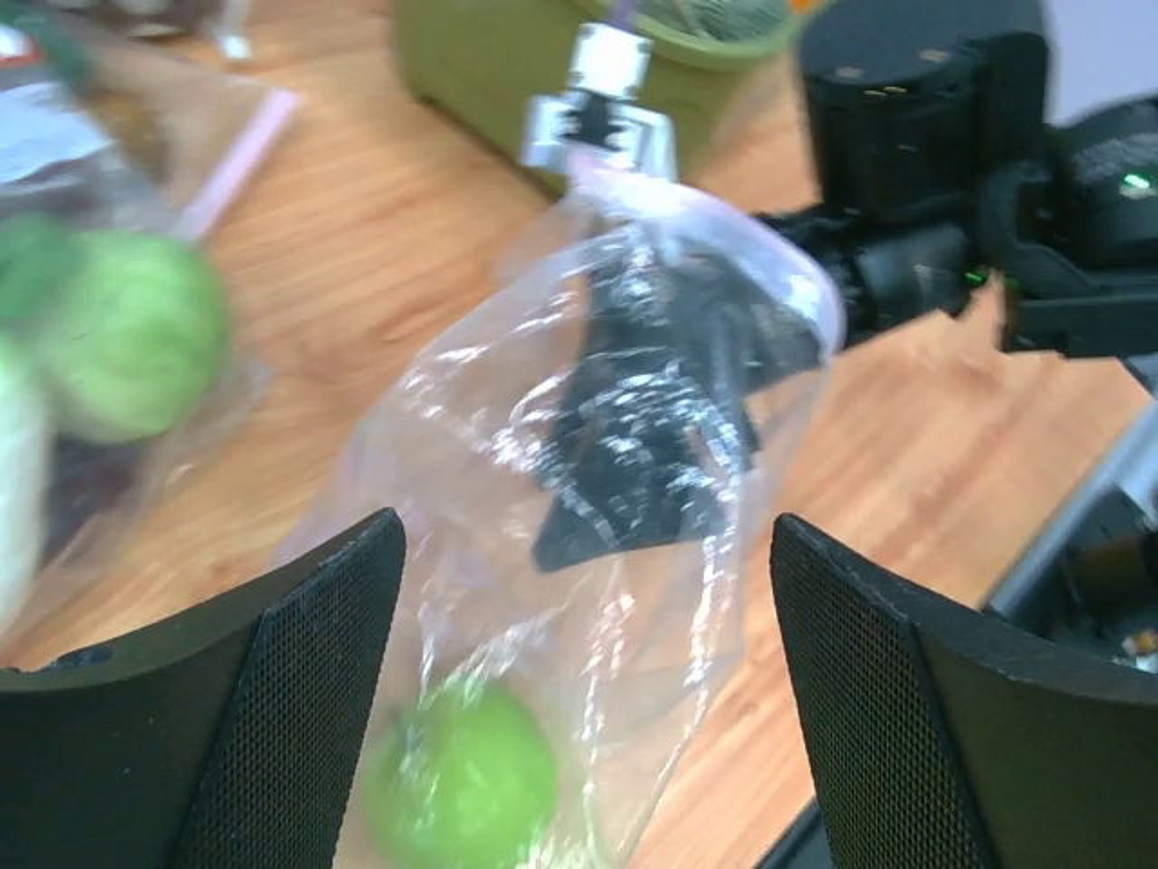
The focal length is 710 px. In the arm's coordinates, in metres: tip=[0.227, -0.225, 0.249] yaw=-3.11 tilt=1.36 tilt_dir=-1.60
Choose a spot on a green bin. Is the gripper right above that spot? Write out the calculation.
Green bin: pixel (476, 58)
Spot straight below the gripper: (463, 694)
Gap right in the picture ≈ -0.034 m
Gap up in the picture ≈ 0.359 m
Picture right, in the arm's axes = (cos(yaw), sin(yaw)) = (cos(-3.11), sin(-3.11)) = (-1.000, -0.032)
Picture up, in the arm's axes = (-sin(yaw), cos(yaw)) = (0.032, -1.000)
Move = gap right × picture right + gap up × picture up = -0.034 × (-1.000, -0.032) + 0.359 × (0.032, -1.000) = (0.045, -0.358) m
Goal = tip + move = (0.227, -0.225) + (0.045, -0.358) = (0.272, -0.583) m
Length of the move = √(0.045² + (-0.358)²) = 0.361 m
Lined up (within 0.02 m)? 0.361 ≥ 0.02, so no
